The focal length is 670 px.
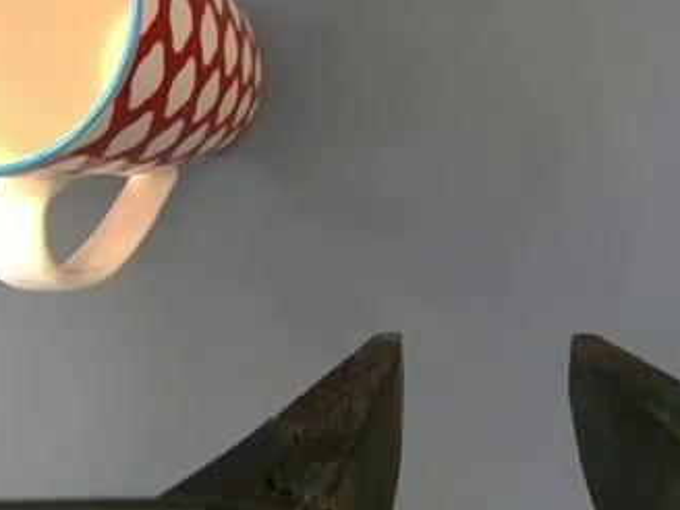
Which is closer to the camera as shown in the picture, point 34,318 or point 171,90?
point 171,90

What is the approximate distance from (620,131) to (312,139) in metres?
0.11

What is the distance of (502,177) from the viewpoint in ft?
0.75

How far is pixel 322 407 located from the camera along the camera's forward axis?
0.08 metres

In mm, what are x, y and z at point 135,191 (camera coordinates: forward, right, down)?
(214, -61, -19)

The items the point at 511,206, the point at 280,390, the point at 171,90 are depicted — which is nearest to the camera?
the point at 171,90

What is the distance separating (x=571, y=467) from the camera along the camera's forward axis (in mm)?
231

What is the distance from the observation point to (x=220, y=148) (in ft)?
0.77

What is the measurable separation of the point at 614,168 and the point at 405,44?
0.276 feet

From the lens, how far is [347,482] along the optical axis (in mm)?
66

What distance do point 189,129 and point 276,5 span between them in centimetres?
8.0

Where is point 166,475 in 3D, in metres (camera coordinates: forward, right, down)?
(0.270, -0.066, 0.085)

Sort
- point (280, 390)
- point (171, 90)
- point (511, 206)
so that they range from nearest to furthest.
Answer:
point (171, 90) → point (511, 206) → point (280, 390)

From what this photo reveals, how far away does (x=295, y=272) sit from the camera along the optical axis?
250 millimetres

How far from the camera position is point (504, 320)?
0.23 m

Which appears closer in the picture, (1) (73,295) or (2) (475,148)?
(2) (475,148)

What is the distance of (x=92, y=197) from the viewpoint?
0.878 feet

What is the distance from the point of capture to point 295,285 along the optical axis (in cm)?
25.0

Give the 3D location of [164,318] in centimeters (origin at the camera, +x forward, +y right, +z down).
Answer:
(26.4, -6.5, 2.4)

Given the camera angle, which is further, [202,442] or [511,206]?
[202,442]

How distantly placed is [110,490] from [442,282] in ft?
0.51

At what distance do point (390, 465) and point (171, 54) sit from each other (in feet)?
0.35

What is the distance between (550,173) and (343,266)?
0.08m
